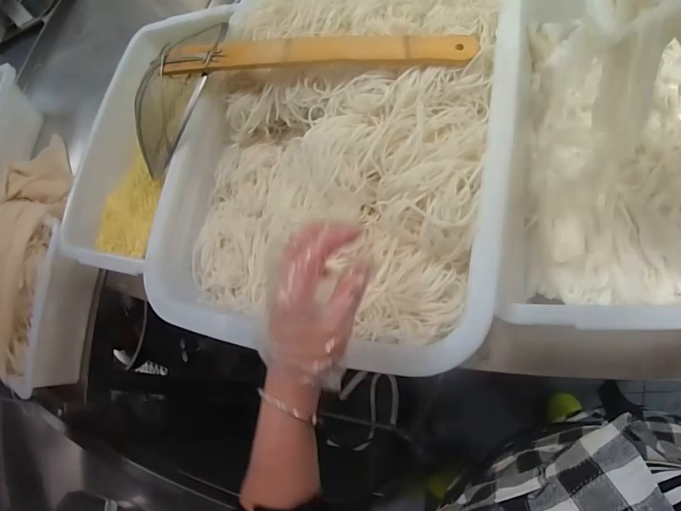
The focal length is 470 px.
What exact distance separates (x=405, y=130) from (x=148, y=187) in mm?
472

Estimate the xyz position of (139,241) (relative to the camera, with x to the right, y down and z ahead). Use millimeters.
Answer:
(-332, -11, 719)

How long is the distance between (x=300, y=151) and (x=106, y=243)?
451 mm

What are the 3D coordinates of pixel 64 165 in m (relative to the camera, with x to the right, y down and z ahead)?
(-0.679, -0.173, 0.969)

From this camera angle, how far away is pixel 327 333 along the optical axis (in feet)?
1.06

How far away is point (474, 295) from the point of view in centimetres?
40.2

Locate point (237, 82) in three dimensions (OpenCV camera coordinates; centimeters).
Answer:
(-14.9, -21.9, 59.0)

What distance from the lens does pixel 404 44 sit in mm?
475

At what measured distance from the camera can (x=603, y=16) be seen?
25.5 centimetres

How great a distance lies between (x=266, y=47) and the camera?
0.53 meters

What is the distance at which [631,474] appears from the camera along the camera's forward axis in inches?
7.93

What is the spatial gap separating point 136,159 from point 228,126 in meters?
0.25

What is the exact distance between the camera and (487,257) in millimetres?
402

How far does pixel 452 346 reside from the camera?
0.41 m

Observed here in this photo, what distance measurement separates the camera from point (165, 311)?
1.727 ft
